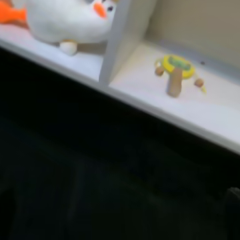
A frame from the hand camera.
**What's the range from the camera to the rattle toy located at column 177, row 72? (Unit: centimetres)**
30.6 cm

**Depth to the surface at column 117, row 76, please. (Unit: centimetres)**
27.8 cm

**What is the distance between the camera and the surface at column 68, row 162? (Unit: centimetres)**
27.5 cm

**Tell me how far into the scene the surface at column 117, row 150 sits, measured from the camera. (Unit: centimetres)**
30.9 cm

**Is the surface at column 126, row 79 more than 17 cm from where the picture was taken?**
yes

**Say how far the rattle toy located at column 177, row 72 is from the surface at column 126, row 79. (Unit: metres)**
0.080 m

